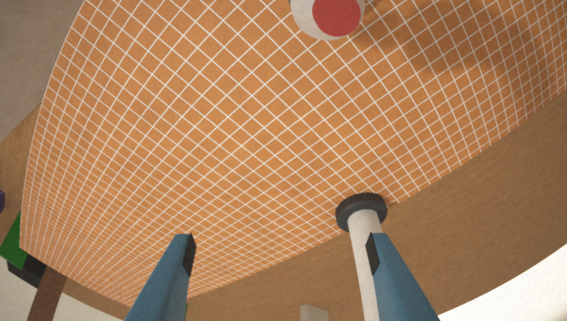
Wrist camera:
Input: How much distance separates the camera from the bottle near 327,15?
A. 156 millimeters B. 92 millimeters
Output: A
Input: Can you tell how far the surface at 333,196 is from the camera?
A. 437 millimeters B. 228 millimeters C. 119 millimeters
Output: A
Input: In the actual world, the surface at 267,72 is how far from the bottle near 327,15?
A. 243 millimeters B. 59 millimeters C. 95 millimeters D. 152 millimeters
Output: D
